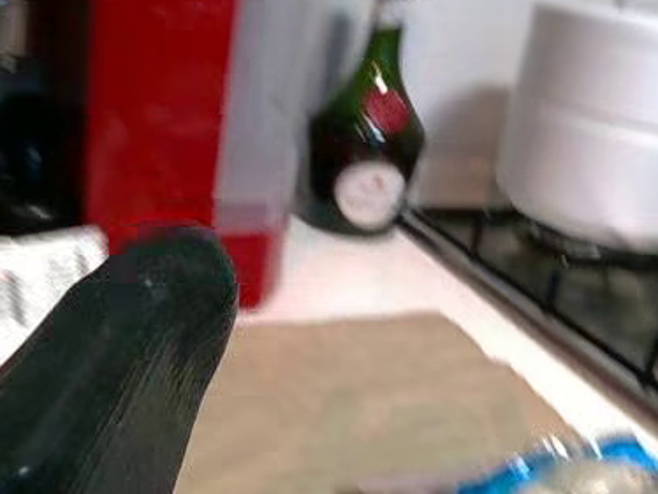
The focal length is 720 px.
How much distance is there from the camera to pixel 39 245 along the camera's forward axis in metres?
0.371

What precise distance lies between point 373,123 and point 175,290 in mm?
485

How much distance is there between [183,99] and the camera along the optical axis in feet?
1.238

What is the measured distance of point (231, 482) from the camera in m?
0.295

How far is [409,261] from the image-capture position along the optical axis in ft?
1.839

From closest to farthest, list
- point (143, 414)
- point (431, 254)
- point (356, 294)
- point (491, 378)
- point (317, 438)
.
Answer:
point (143, 414)
point (317, 438)
point (491, 378)
point (356, 294)
point (431, 254)

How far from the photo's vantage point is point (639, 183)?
0.509 meters

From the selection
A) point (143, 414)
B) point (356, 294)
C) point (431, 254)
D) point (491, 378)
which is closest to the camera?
point (143, 414)

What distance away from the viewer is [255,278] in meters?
0.434

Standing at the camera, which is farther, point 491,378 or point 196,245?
point 491,378

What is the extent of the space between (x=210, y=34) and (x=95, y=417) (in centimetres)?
33.2

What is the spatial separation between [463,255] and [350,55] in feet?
0.693

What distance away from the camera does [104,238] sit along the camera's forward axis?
38.8 cm

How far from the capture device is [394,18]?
0.546 meters

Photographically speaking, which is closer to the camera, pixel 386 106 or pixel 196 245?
pixel 196 245

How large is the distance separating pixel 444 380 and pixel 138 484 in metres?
0.334

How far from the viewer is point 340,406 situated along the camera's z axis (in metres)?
0.356

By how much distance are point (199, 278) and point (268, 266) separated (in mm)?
355

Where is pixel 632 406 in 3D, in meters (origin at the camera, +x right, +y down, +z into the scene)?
(0.173, 0.092, 0.399)

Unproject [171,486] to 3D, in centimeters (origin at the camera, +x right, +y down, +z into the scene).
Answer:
(-1.8, 2.8, 8.7)

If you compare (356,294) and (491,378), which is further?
(356,294)

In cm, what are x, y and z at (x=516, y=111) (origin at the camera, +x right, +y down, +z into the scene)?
(15.2, -10.9, 56.6)

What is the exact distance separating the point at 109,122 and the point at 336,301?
0.606 ft
